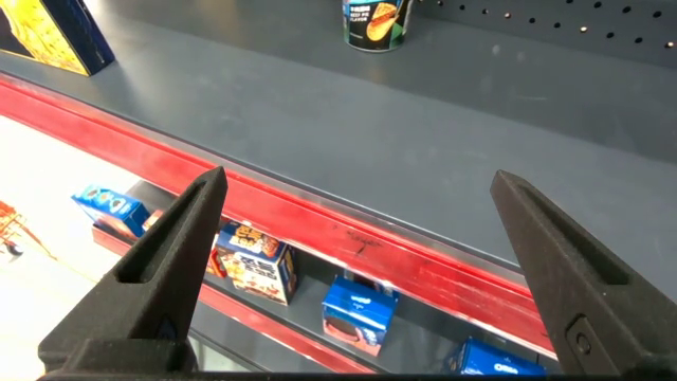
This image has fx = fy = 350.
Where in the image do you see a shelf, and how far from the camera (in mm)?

(444,138), 313 mm

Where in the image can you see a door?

I don't see any door in this image.

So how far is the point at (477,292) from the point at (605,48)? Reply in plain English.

The segment joining the point at (477,292) and the point at (605,48) has a length of 322 mm.

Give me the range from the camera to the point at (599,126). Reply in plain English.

The estimated depth of the point at (599,126) from the camera is 328 mm.

